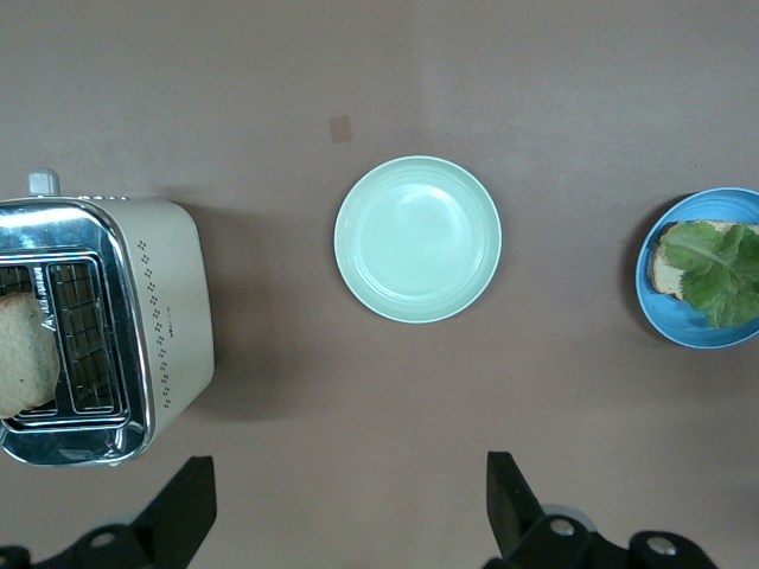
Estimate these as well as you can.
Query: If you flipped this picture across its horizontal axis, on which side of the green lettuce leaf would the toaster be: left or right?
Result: left
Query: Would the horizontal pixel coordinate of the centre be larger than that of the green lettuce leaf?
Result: no
